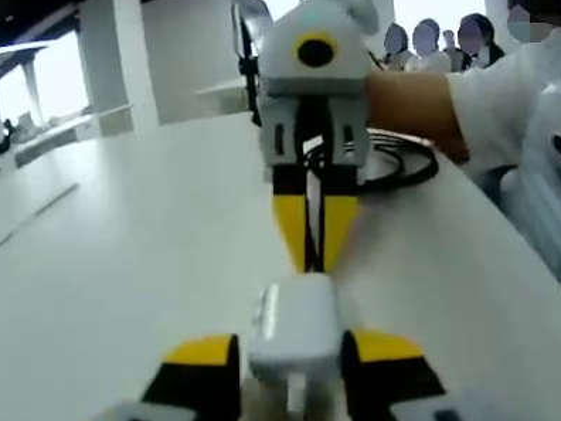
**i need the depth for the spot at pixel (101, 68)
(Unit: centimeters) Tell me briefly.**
The distance between the lens and the spot at pixel (101, 68) is 353.0 centimeters.

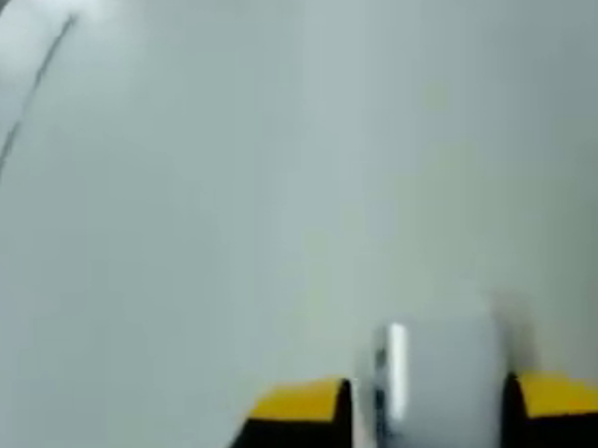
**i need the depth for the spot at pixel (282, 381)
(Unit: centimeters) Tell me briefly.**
The distance between the lens and the spot at pixel (282, 381) is 15.2 centimeters.

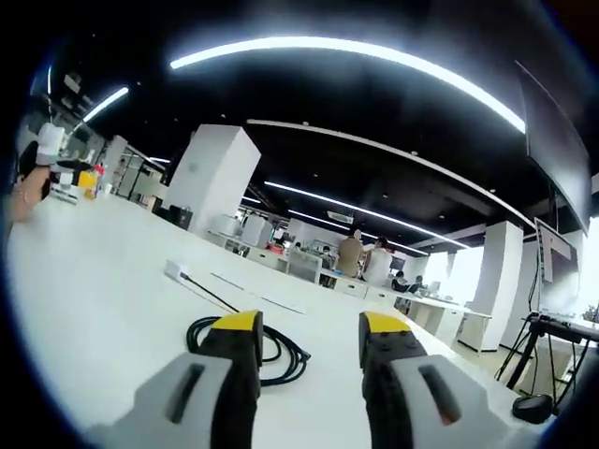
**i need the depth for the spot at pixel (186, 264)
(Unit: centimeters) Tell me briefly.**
The distance between the lens and the spot at pixel (186, 264) is 49.5 centimeters.

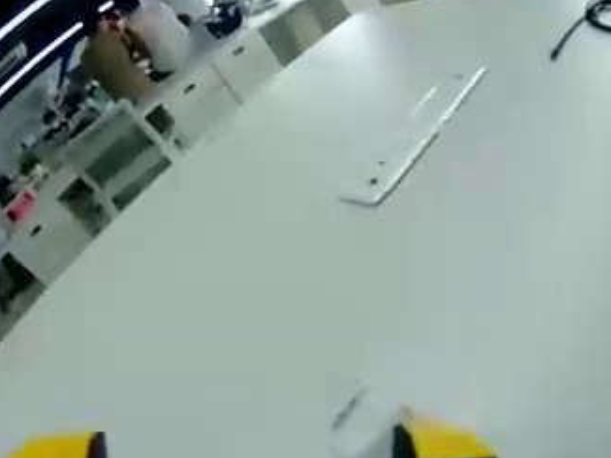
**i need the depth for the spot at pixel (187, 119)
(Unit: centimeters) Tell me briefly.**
The distance between the lens and the spot at pixel (187, 119) is 218.4 centimeters.

